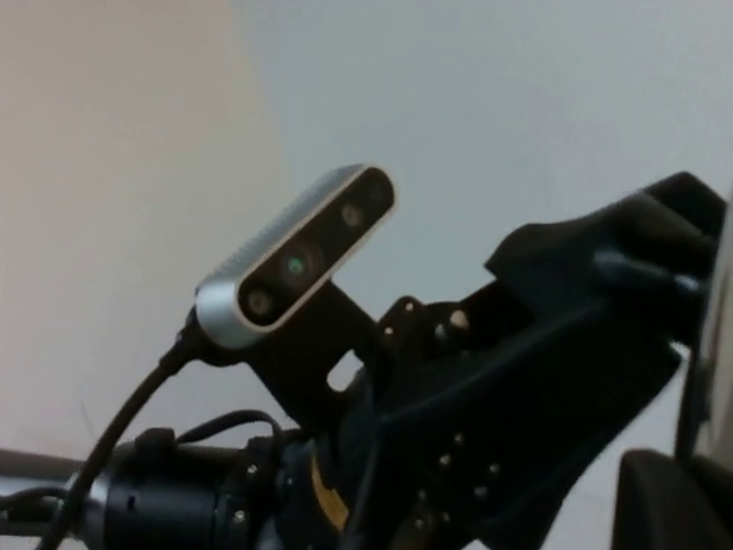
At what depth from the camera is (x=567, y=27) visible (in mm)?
777

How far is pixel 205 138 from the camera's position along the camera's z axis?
1.101m

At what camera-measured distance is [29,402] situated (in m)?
1.012

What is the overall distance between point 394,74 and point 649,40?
290 millimetres

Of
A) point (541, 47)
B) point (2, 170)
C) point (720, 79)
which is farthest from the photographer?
point (2, 170)

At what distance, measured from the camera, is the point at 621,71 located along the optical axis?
2.448 feet

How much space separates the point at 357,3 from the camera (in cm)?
94.3

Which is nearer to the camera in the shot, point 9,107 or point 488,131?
point 488,131

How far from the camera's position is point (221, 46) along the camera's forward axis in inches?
43.79

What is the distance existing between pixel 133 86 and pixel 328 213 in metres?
0.849

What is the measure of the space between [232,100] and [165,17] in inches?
4.97

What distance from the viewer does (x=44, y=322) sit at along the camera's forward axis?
1.021 metres

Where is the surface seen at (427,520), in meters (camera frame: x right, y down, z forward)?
(0.016, 0.063, 0.221)

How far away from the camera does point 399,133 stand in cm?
93.5

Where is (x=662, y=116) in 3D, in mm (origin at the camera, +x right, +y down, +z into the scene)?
(249, -134, 726)

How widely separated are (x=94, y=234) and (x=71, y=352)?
0.142 metres

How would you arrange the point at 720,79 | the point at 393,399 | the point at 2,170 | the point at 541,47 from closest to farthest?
1. the point at 393,399
2. the point at 720,79
3. the point at 541,47
4. the point at 2,170

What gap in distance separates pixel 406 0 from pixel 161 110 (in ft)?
1.170

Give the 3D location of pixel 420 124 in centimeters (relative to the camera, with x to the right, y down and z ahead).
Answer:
(5.7, -15.9, 91.3)

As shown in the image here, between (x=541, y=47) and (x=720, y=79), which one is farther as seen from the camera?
(x=541, y=47)

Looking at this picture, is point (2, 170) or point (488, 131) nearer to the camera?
point (488, 131)

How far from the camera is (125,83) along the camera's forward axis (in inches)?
42.04

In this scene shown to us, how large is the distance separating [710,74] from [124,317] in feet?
2.324
